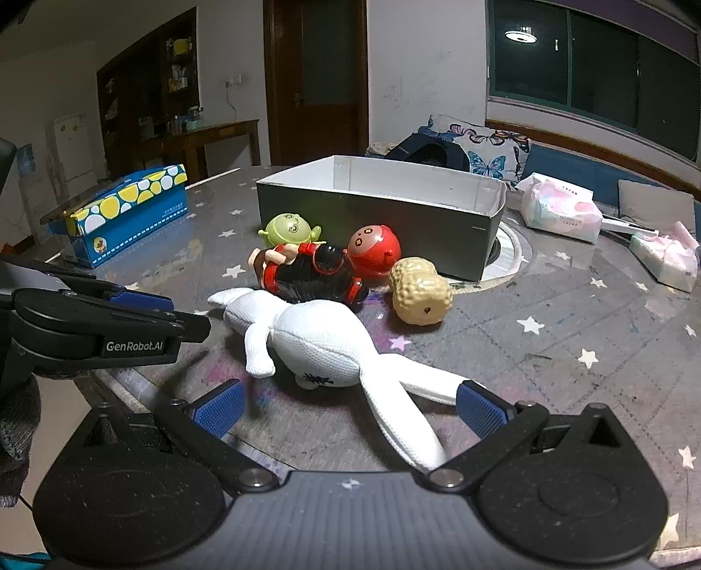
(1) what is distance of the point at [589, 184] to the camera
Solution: about 1476 mm
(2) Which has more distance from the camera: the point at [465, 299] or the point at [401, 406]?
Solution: the point at [465, 299]
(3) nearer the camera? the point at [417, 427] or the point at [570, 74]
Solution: the point at [417, 427]
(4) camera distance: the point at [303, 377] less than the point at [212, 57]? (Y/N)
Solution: Y
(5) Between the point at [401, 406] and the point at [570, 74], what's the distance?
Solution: about 2987 mm
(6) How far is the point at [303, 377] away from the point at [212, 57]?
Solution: about 3223 mm
